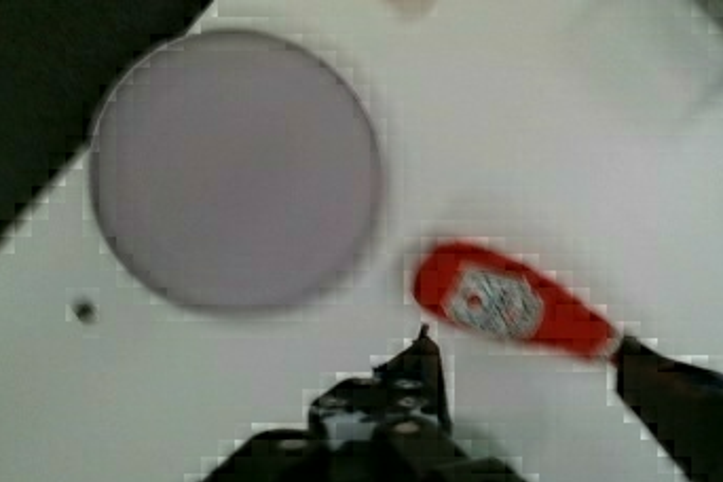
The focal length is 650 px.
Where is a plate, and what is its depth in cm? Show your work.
Pixel: (235, 168)
Edge pixels: (235, 30), (235, 307)
Apparent size = 307 - 30 = 277 px
Real size: about 22.1 cm
Depth = focal length * real size / apparent size = 650 * 22.1 / 277 = 51.9 cm
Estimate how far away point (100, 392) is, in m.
0.544
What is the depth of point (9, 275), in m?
0.534
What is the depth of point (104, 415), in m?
0.546
